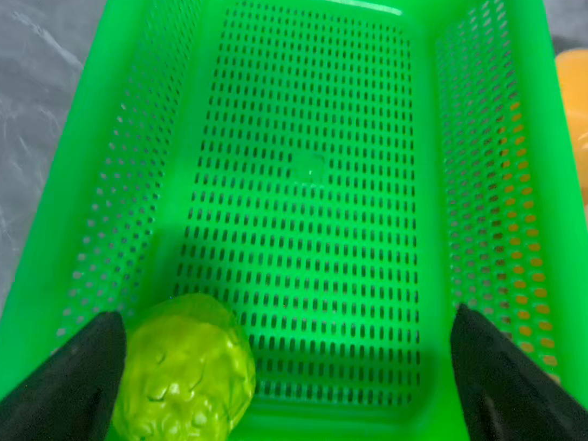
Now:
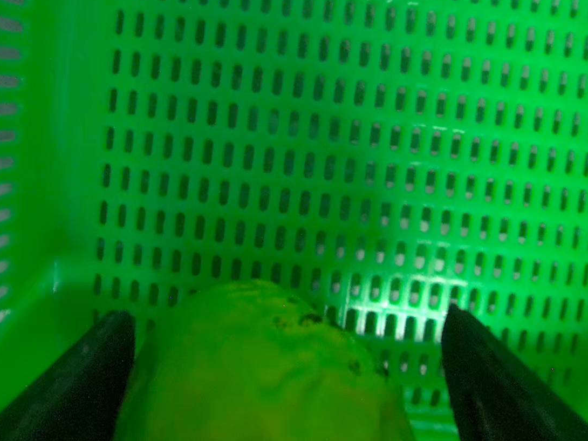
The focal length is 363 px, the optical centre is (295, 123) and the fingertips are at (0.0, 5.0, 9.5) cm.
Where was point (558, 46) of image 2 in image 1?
[384, 203]
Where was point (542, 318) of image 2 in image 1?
[398, 341]
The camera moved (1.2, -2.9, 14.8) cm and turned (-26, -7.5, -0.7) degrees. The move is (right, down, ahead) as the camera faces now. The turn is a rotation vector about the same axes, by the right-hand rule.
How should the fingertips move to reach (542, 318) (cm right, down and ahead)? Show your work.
Match in image 1: (398, 341)
Lens distortion: small, but non-square pixels can throw off triangulation
Depth by eye: about 12.5 cm
Right of the camera: about 8.6 cm
Down from the camera: about 6.3 cm
Offset = (right, down, depth) - fingertips = (8.6, 6.3, 12.5) - (0.0, 5.0, 9.5) = (8.6, 1.3, 3.0) cm
Is that point where the fingertips would close? no
